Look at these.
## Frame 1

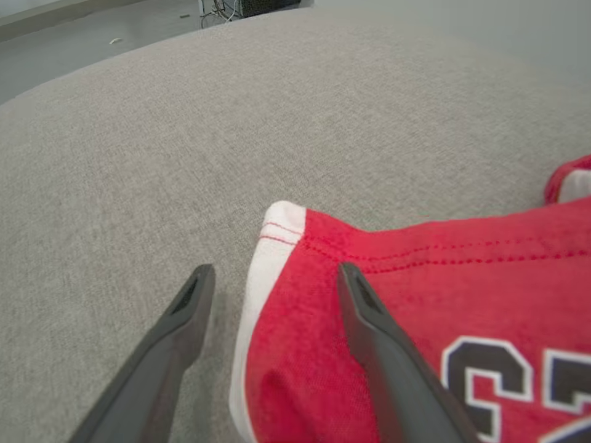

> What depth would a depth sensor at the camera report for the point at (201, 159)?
Approx. 6.3 inches
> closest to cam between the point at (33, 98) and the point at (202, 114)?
The point at (202, 114)
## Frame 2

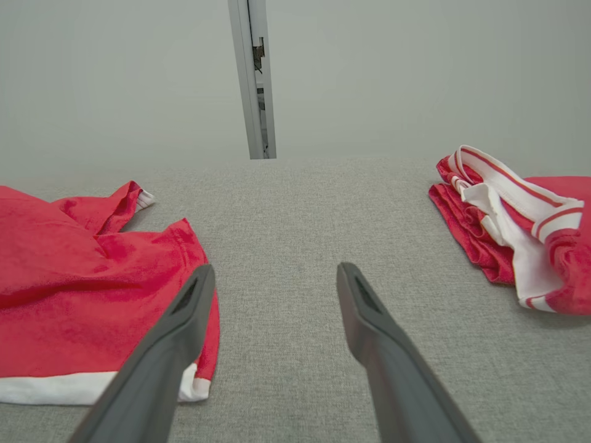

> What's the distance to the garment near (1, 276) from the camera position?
Approx. 7.4 inches
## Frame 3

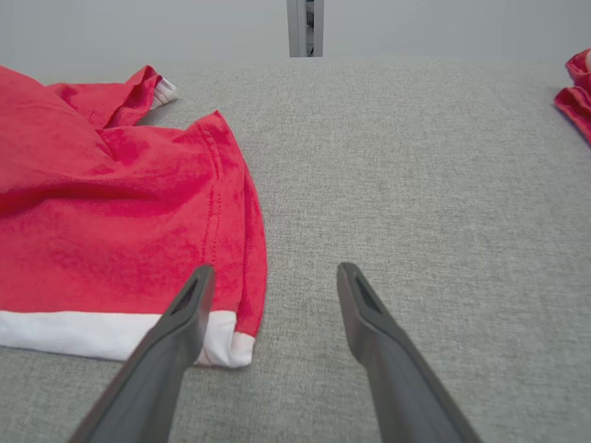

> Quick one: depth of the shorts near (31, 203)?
Approx. 5.5 inches
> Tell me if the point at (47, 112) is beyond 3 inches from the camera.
Yep
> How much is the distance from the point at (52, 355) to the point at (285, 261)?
Approx. 3.9 inches
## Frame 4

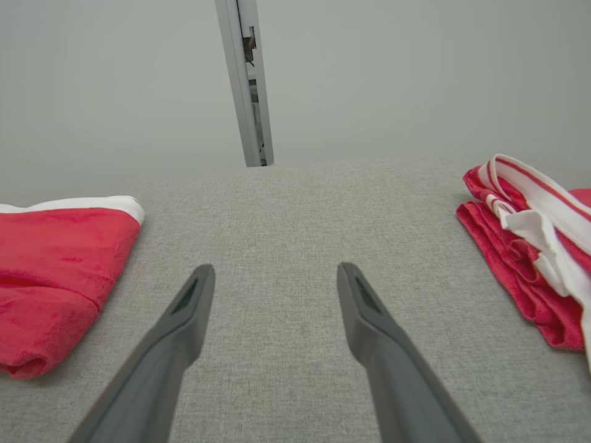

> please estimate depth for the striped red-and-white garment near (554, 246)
Approx. 7.4 inches
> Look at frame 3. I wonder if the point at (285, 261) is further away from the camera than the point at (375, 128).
Nope
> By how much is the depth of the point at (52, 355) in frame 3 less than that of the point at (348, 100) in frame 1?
3.3 inches
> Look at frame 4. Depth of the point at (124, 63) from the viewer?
Approx. 21.0 inches
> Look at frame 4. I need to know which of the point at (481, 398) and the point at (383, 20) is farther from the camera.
The point at (383, 20)
